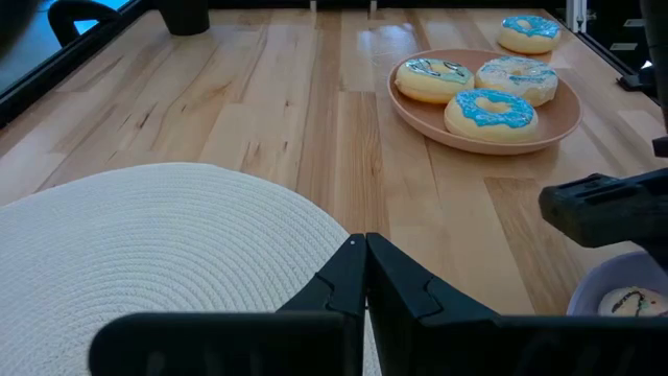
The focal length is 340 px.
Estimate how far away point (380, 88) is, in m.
0.410
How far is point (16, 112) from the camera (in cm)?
37.2
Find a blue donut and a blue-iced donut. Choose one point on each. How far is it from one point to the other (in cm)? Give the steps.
Blue donut: pixel (516, 118), depth ≈ 29.5 cm
Blue-iced donut: pixel (491, 115), depth ≈ 29.8 cm
Difference across the image ≈ 2.1 cm
Depth difference = 29.8 - 29.5 = 0.3 cm
Straight-line distance = √(difference across the image² + depth difference²) = √(2.1² + 0.3²) = 2.1 cm
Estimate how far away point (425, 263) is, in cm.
23.7
